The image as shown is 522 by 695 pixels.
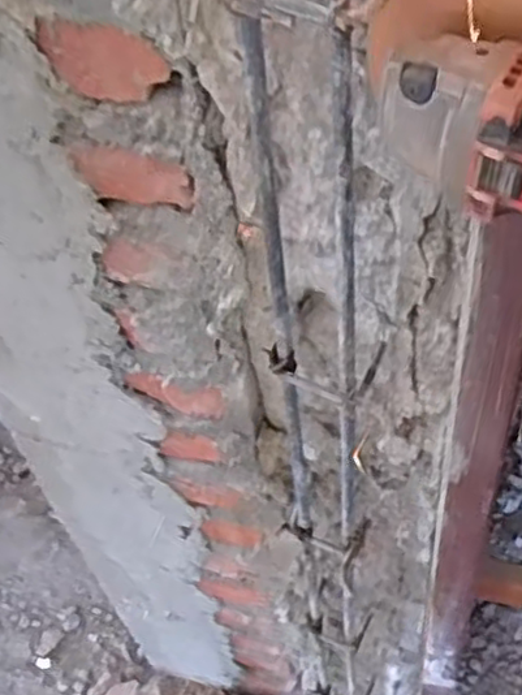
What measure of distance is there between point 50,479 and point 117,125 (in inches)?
18.32

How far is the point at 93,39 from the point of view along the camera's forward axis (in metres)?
0.517

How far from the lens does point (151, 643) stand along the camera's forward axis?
119.9 centimetres

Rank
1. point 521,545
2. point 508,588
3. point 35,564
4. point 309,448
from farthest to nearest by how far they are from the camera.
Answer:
point 35,564 > point 521,545 > point 508,588 > point 309,448

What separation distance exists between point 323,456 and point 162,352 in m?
0.174

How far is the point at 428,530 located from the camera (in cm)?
77.9

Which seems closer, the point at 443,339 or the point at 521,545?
the point at 443,339

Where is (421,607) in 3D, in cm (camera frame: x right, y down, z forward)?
(18.4, 30.0, 89.9)

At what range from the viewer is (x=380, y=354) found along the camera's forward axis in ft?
2.021

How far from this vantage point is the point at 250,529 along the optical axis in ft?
2.840

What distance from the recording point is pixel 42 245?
642 mm

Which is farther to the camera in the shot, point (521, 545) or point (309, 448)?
point (521, 545)

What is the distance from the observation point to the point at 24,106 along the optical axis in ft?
1.829

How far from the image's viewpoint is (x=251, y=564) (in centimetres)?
92.1

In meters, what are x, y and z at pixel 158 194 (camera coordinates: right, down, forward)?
(-0.066, -0.098, 0.582)

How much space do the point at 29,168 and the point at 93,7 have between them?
0.130 metres

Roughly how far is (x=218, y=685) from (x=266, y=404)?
692mm

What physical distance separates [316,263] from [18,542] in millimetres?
1131

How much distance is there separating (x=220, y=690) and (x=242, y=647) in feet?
0.673

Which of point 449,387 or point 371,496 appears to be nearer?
point 449,387

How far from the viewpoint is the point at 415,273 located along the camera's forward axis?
0.558 meters

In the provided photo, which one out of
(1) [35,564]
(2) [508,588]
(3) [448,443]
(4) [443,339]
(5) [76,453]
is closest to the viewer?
(4) [443,339]

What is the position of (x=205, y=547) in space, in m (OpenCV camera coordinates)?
(-0.064, 0.225, 0.909)
